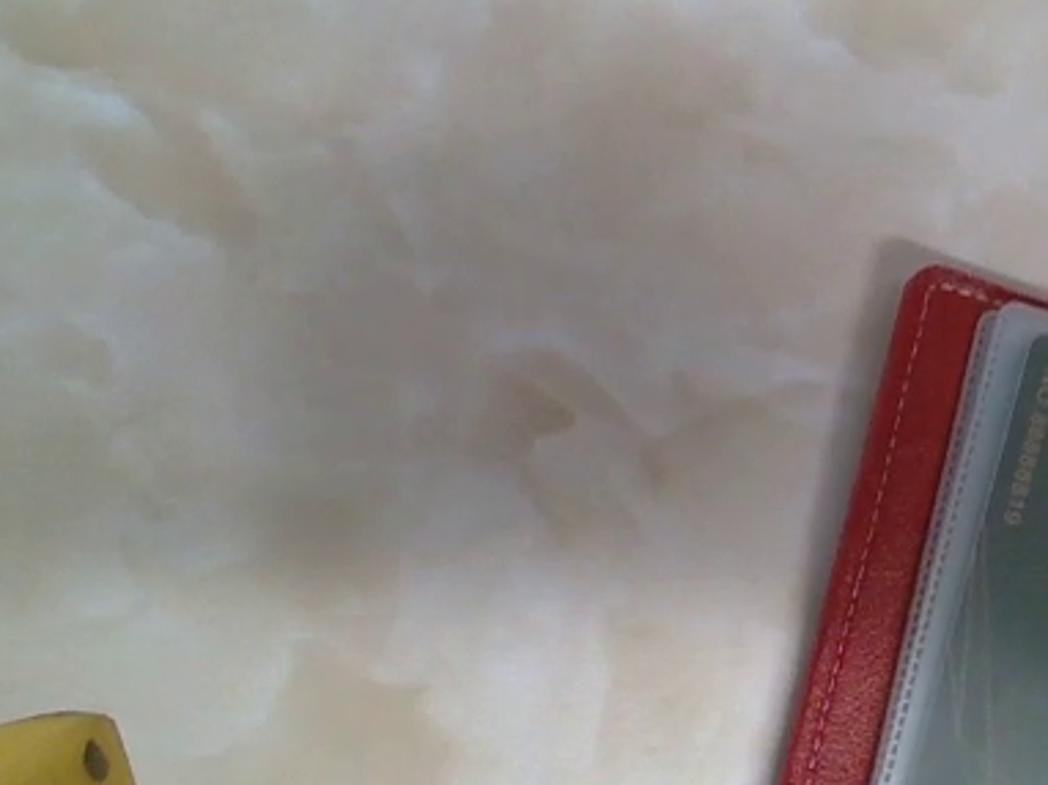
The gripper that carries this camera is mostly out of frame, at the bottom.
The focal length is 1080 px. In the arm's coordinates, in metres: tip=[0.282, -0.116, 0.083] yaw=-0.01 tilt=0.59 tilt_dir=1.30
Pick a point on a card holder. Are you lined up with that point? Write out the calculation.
Card holder: at (857, 621)
Going straight down, the gripper lands at: (586, 659)
Gap right in the picture ≈ 0.042 m
Gap up in the picture ≈ 0.005 m
Picture right, in the arm's axes = (cos(yaw), sin(yaw)) = (cos(-0.01), sin(-0.01)) = (1.000, -0.010)
Picture up, in the arm's axes = (-sin(yaw), cos(yaw)) = (0.010, 1.000)
Move = gap right * picture right + gap up * picture up = 0.042 * (1.000, -0.010) + 0.005 * (0.010, 1.000) = (0.042, 0.005) m
Goal = tip + move = (0.282, -0.116) + (0.042, 0.005) = (0.324, -0.111) m
Distance to move = sqrt(0.042^2 + 0.005^2) = 0.042 m
Lined up (within 0.02 m)? 0.042 >= 0.02, so no
